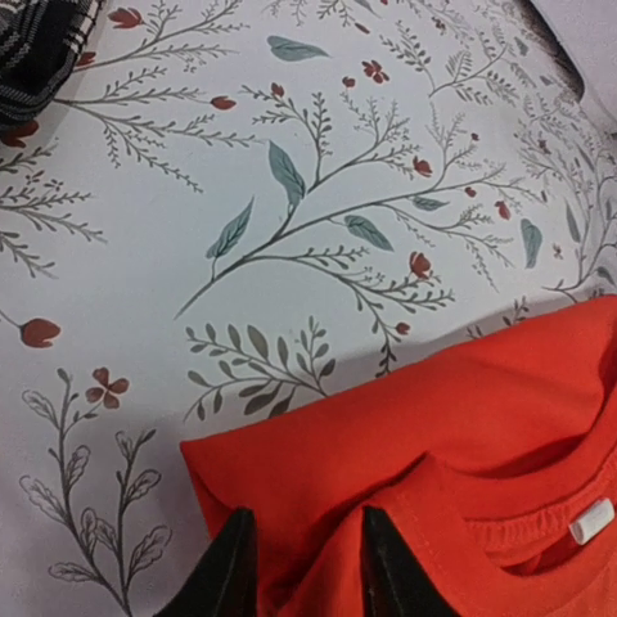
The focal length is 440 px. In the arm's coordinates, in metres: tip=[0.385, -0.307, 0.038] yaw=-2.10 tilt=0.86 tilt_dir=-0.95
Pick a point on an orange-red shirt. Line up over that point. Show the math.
Orange-red shirt: at (480, 423)
Spot straight below the gripper: (286, 515)
Error right in the image ≈ 0.071 m
Error up in the image ≈ 0.023 m
Image right, in the arm's axes = (cos(yaw), sin(yaw)) = (cos(-2.10), sin(-2.10)) = (-0.505, -0.863)
Image up, in the arm's axes = (-sin(yaw), cos(yaw)) = (0.863, -0.505)
Move = error right × image right + error up × image up = 0.071 × (-0.505, -0.863) + 0.023 × (0.863, -0.505) = (-0.016, -0.073) m
Target = tip + move = (0.385, -0.307) + (-0.016, -0.073) = (0.369, -0.380) m
Distance to move = √((-0.016)² + (-0.073)²) = 0.075 m
Lined up to begin with (within 0.02 m)? 0.075 ≥ 0.02, so no
